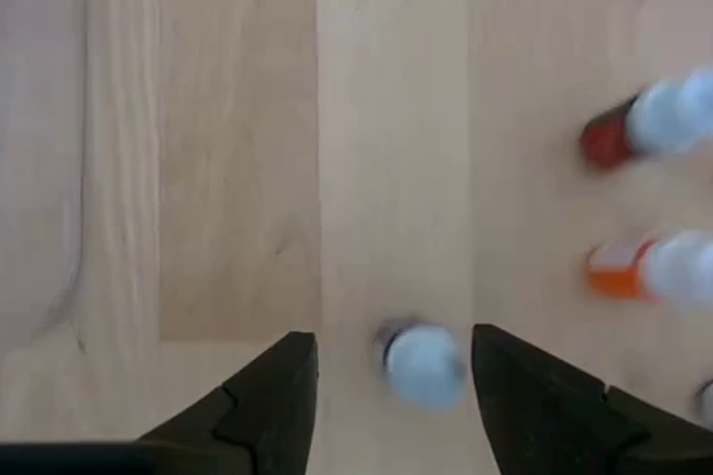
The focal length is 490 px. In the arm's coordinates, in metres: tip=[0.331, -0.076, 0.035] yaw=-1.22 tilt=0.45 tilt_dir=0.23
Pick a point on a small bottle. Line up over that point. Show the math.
Small bottle: pixel (681, 111)
Where the gripper would land: (391, 340)
Offset right in the picture: about 0.068 m
Offset up in the picture: about 0.055 m
Picture right, in the arm's axes = (cos(yaw), sin(yaw)) = (cos(-1.22), sin(-1.22)) = (0.344, -0.939)
Picture up, in the arm's axes = (-sin(yaw), cos(yaw)) = (0.939, 0.344)
Move = offset right * picture right + offset up * picture up = 0.068 * (0.344, -0.939) + 0.055 * (0.939, 0.344) = (0.075, -0.045) m
New position = tip + move = (0.331, -0.076) + (0.075, -0.045) = (0.406, -0.121) m
Distance to move = sqrt(0.075^2 + (-0.045)^2) = 0.087 m
Lined up to begin with (within 0.02 m)? 0.087 >= 0.02, so no
